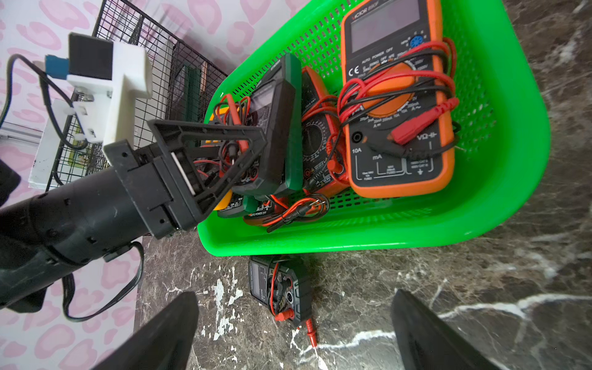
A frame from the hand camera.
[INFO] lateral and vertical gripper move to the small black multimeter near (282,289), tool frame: Left 0.6 inches, down 4.9 inches.
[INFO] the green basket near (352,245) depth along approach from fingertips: 2.7 inches.
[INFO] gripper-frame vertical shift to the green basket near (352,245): Down 1.1 inches.
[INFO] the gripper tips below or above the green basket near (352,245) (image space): Below.
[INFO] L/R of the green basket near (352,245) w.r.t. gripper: Right.
